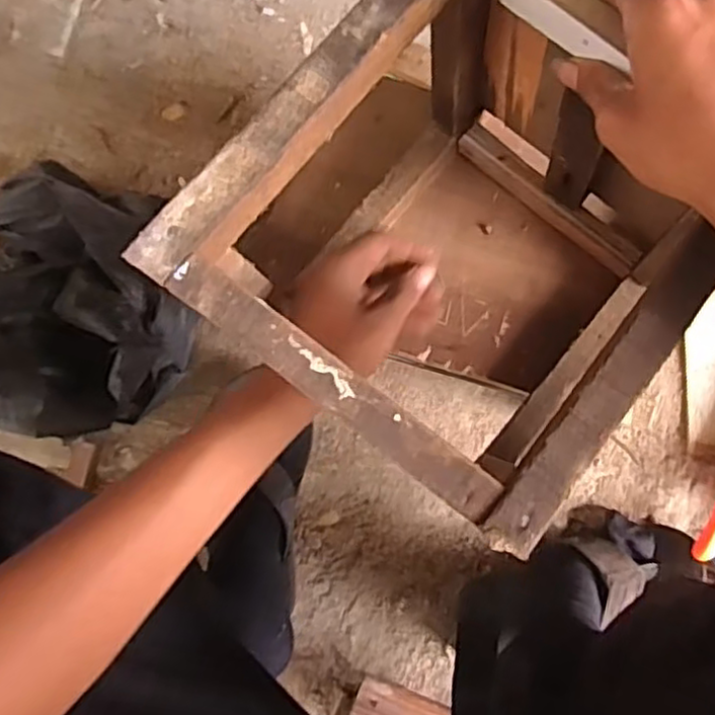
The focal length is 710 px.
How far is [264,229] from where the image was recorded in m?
0.586

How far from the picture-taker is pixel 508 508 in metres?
0.287

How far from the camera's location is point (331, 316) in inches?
16.86

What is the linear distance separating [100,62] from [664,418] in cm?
75.8

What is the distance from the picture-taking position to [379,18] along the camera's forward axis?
323 mm

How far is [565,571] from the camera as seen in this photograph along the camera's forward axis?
69.5 centimetres

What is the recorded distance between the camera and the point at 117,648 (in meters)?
0.382

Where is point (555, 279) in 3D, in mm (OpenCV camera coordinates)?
(164, -64, 544)

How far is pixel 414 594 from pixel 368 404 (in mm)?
529

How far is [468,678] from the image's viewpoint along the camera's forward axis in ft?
1.253

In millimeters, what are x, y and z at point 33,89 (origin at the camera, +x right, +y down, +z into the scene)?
(-355, -311, 869)

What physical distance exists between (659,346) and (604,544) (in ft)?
1.549

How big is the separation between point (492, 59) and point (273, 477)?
0.434m

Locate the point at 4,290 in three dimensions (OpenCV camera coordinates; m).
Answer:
(-0.295, -0.063, 0.681)

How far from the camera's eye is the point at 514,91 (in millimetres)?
479

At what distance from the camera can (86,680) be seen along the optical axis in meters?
0.373

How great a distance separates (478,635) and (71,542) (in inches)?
8.20
